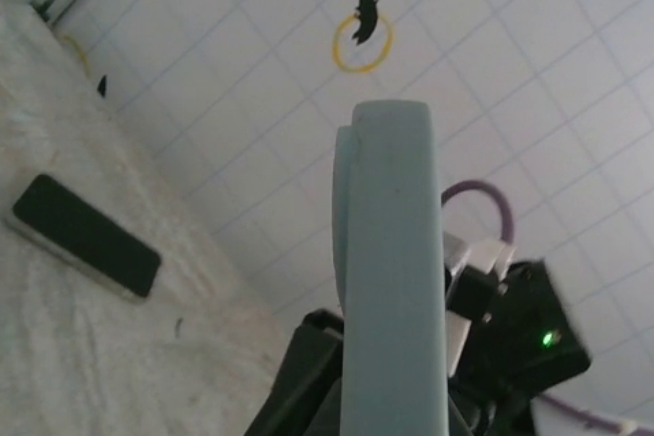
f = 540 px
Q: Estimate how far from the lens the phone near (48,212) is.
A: 490 mm
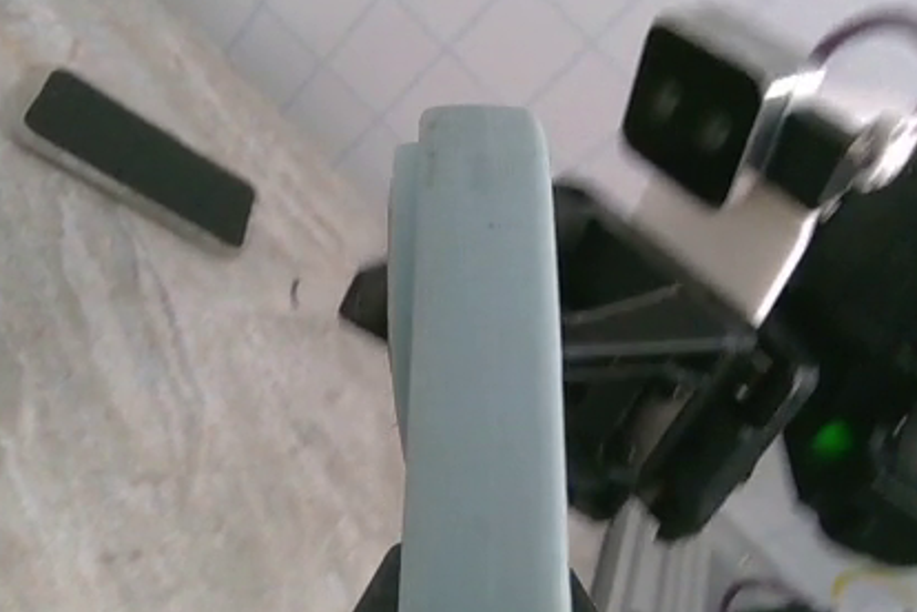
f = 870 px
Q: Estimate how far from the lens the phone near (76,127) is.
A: 510 mm
